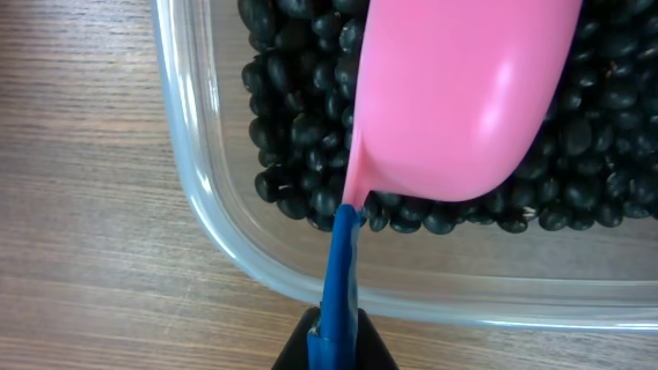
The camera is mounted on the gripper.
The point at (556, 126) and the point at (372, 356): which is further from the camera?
point at (556, 126)
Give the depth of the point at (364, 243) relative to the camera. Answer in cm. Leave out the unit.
17.6
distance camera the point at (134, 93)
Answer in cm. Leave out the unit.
16.2
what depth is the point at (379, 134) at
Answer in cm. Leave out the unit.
9.7
